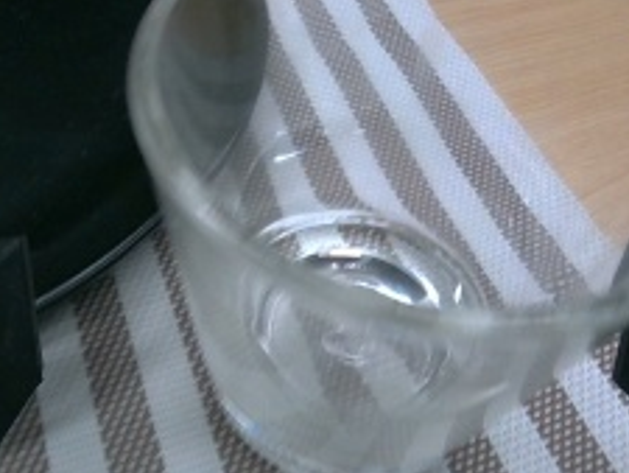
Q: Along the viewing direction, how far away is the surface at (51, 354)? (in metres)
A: 0.136 metres
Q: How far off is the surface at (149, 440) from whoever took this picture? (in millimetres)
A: 127 millimetres
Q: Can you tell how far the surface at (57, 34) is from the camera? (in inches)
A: 7.2 inches
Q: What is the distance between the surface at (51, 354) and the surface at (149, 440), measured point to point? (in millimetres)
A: 31 millimetres
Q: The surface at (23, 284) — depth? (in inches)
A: 3.1 inches
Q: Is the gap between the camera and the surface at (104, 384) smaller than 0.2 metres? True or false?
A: True
